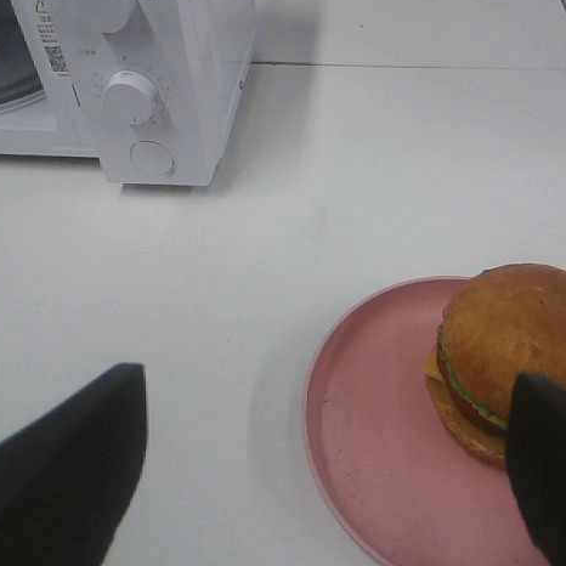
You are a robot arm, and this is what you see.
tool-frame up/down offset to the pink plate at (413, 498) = down 0.18 metres
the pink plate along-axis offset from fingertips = 0.17 metres
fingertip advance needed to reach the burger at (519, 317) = 0.18 metres
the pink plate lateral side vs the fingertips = right
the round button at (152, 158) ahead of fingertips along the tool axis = 0.41 metres
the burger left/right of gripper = right
